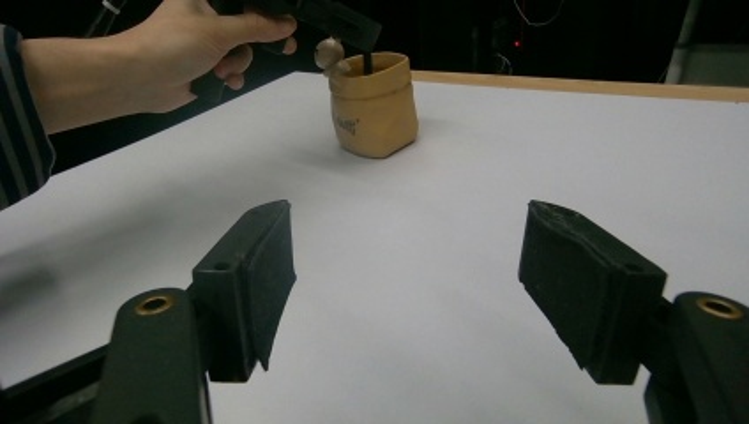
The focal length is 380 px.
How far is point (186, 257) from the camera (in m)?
0.283
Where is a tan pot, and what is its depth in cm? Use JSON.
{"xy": [373, 108], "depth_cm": 32.4}
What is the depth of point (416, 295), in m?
0.212
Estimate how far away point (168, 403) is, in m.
0.047
